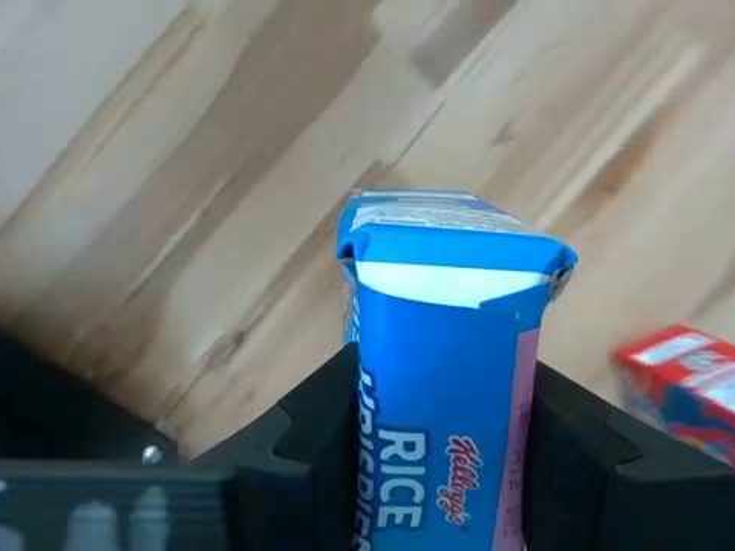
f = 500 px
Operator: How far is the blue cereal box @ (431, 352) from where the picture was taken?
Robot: 6.8 cm.
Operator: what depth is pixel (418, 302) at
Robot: 6.7 cm.
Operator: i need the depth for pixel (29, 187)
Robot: 21.0 cm.
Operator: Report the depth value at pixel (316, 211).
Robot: 23.0 cm.
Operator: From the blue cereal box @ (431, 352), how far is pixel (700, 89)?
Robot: 26.3 cm.
